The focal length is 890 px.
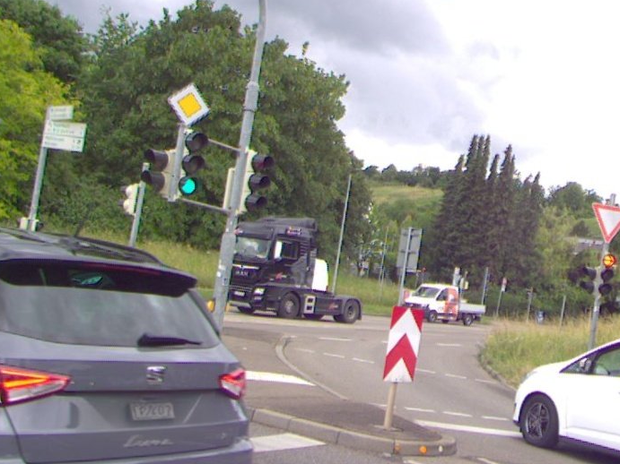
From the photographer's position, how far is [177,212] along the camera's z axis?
57.3 metres

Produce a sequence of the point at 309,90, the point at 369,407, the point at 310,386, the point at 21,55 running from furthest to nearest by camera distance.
the point at 309,90
the point at 21,55
the point at 310,386
the point at 369,407

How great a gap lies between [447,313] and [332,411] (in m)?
44.3

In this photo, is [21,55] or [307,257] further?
[21,55]

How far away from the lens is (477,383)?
752 inches

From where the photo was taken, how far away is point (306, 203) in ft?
210

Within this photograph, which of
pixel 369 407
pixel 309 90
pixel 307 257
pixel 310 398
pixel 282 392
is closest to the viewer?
pixel 282 392

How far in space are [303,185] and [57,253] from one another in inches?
826

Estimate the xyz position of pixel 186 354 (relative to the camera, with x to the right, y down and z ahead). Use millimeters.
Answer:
(-504, 499, 3830)

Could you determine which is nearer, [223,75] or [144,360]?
[144,360]

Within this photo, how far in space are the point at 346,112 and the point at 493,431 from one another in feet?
183

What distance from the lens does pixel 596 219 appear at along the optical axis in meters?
17.0

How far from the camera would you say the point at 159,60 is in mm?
59274

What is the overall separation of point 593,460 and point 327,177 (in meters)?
58.1

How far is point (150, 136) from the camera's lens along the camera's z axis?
58405mm

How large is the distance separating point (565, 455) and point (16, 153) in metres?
44.8

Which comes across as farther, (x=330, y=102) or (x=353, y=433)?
(x=330, y=102)

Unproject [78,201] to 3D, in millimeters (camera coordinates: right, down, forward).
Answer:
(-13179, -1632, 54940)

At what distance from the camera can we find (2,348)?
3.48 meters

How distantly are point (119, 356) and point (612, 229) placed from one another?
15.2 m

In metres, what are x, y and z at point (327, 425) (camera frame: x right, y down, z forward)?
(0.18, 1.86, 8.84)

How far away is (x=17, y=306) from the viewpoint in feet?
11.8

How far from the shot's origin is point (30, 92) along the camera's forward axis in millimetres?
50485
